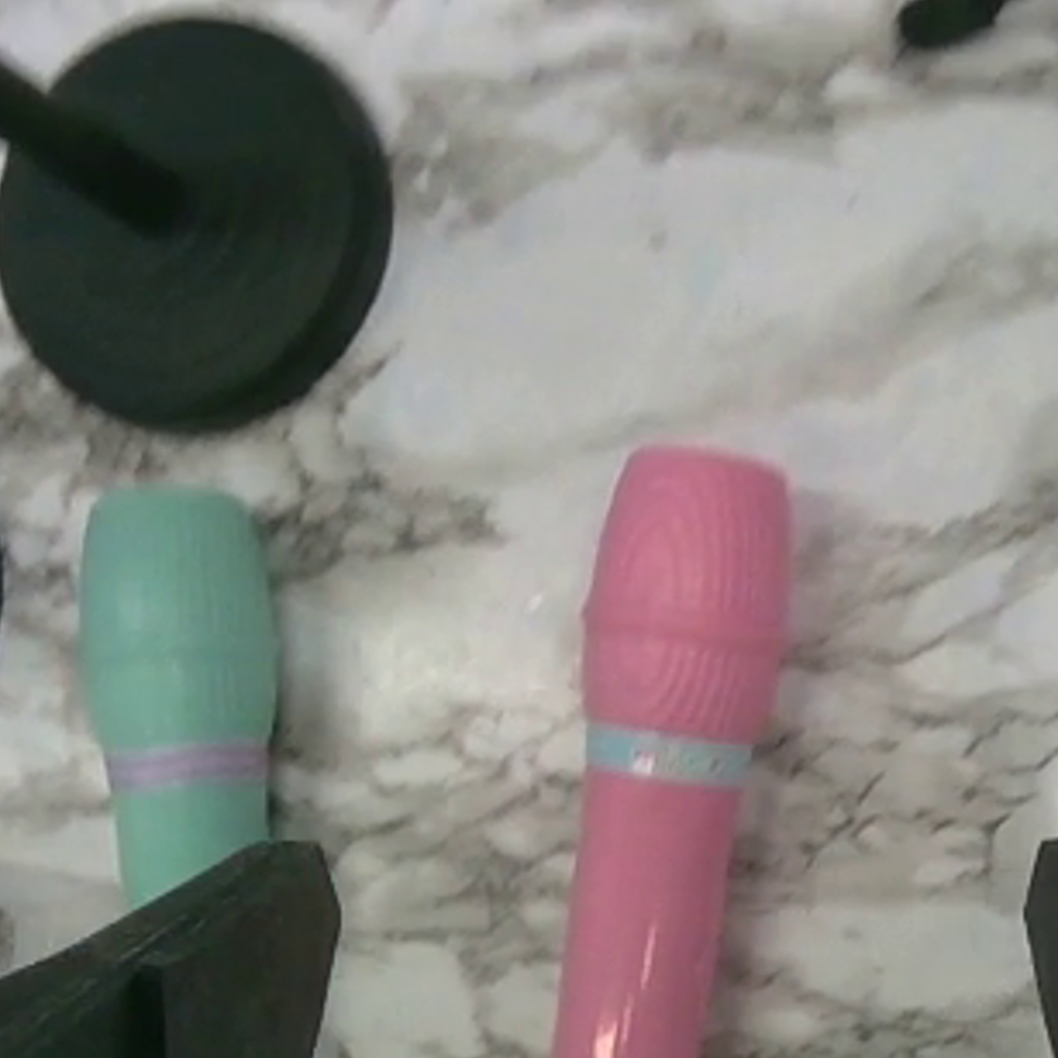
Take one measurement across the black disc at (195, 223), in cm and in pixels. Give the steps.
Real size ≈ 10.6 cm
Edges: (87, 402), (302, 48)
Apparent size = √((302 − 87)² + (402 − 48)²) = 414 px
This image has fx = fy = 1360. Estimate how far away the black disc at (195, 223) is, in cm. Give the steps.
Depth = focal length × real size ÷ apparent size = 1360 × 10.6 ÷ 414 = 34.8 cm
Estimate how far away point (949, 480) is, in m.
0.313
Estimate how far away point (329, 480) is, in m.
0.346
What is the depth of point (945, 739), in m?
0.310
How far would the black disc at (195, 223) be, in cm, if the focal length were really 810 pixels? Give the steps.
Depth = focal length × real size ÷ apparent size = 810 × 10.6 ÷ 414 = 20.7 cm
